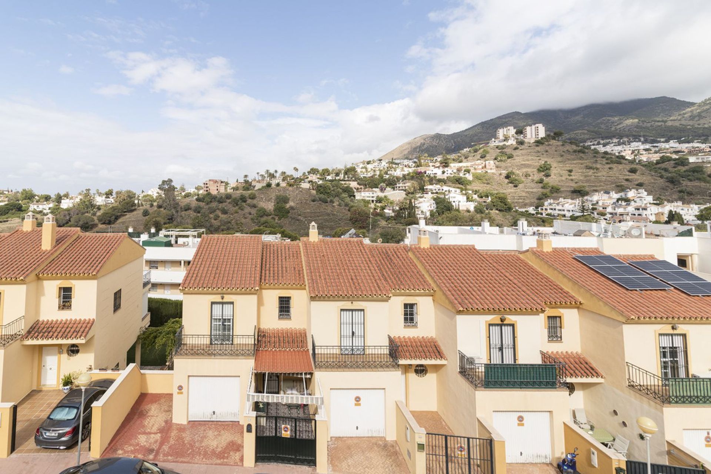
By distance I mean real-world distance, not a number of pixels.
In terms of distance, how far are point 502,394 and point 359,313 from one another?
6.27 metres

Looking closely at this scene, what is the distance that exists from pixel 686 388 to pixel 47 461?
21.8 meters

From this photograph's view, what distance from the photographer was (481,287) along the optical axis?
1517cm

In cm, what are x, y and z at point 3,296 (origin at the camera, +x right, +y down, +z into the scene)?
(-1580, 267, 1532)

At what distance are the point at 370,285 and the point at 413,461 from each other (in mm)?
6778

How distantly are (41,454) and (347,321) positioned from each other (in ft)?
37.6

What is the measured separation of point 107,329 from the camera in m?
18.0

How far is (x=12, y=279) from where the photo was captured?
15.2m

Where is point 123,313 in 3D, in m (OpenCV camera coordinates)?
(-13.71, 4.51, 20.16)

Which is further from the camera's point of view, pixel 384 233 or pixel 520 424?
pixel 384 233

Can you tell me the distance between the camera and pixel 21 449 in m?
11.9

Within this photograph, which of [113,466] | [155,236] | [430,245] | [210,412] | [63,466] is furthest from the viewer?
[155,236]

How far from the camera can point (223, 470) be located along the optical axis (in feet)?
37.2

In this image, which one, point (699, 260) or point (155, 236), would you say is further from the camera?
point (155, 236)

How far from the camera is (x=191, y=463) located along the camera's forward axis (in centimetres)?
1165

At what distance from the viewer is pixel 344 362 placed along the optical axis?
46.3 feet

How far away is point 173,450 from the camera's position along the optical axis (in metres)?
12.3

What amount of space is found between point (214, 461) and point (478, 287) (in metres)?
12.2

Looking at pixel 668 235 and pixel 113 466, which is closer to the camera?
pixel 113 466

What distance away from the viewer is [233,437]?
43.7 ft

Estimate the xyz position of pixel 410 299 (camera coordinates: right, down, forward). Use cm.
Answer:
(260, 298, 1623)

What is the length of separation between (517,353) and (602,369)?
3736 mm

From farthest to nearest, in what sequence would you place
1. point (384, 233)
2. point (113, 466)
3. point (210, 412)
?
point (384, 233) > point (210, 412) > point (113, 466)
